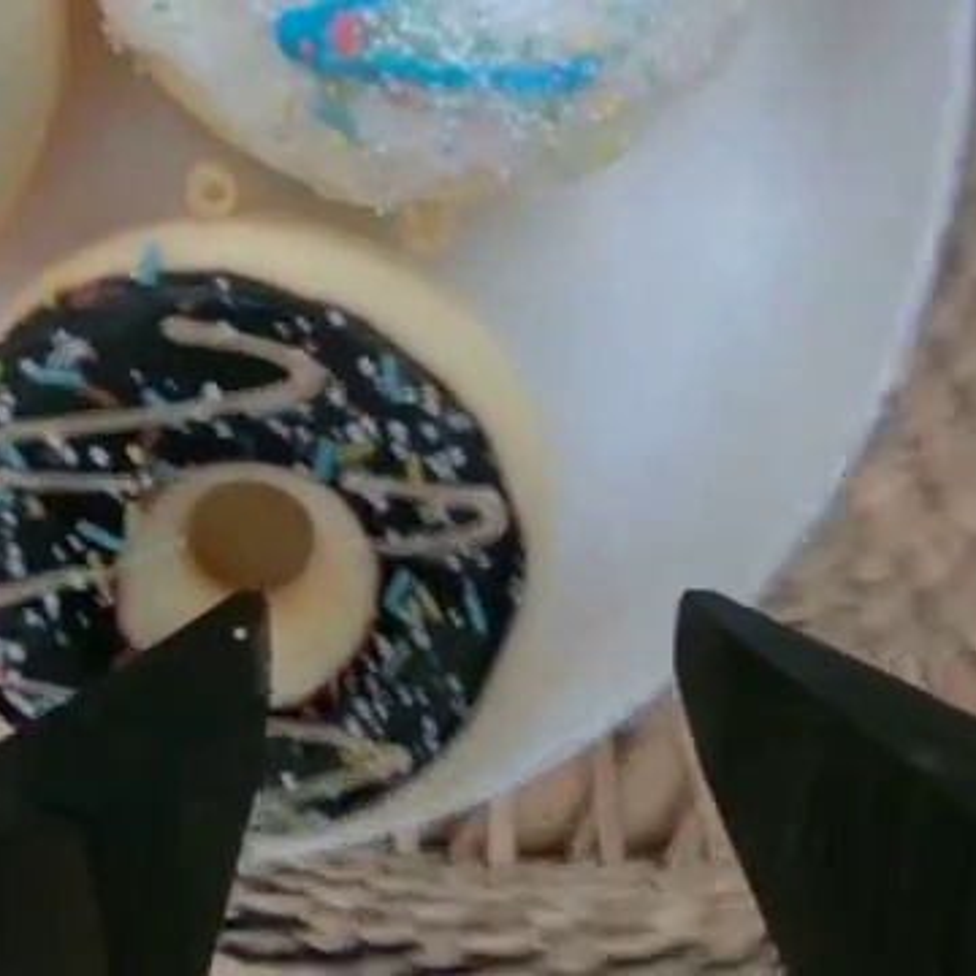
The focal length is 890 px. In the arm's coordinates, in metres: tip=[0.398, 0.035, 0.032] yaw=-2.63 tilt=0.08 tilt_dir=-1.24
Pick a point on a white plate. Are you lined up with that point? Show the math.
White plate: at (847, 353)
Where the gripper would land: (501, 638)
Offset right in the image ~ 0.049 m
Offset up in the image ~ 0.032 m
Image right, in the arm's axes = (cos(yaw), sin(yaw)) = (cos(-2.63), sin(-2.63)) = (-0.872, -0.490)
Image up, in the arm's axes = (-sin(yaw), cos(yaw)) = (0.490, -0.872)
Move = offset right * image right + offset up * image up = 0.049 * (-0.872, -0.490) + 0.032 * (0.490, -0.872) = (-0.027, -0.052) m
Goal = tip + move = (0.398, 0.035) + (-0.027, -0.052) = (0.371, -0.017) m
Length of the move = sqrt((-0.027)**2 + (-0.052)**2) = 0.059 m
Lined up (within 0.02 m)? 0.059 >= 0.02, so no
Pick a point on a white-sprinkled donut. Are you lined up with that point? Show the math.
White-sprinkled donut: at (413, 85)
Where the gripper would land: (501, 638)
Offset right in the image ~ -0.011 m
Offset up in the image ~ 0.062 m
Image right, in the arm's axes = (cos(yaw), sin(yaw)) = (cos(-2.63), sin(-2.63)) = (-0.872, -0.490)
Image up, in the arm's axes = (-sin(yaw), cos(yaw)) = (0.490, -0.872)
Move = offset right * image right + offset up * image up = -0.011 * (-0.872, -0.490) + 0.062 * (0.490, -0.872) = (0.040, -0.049) m
Goal = tip + move = (0.398, 0.035) + (0.040, -0.049) = (0.438, -0.014) m
Length of the move = sqrt(0.040**2 + (-0.049)**2) = 0.063 m
Lined up (within 0.02 m)? 0.063 >= 0.02, so no
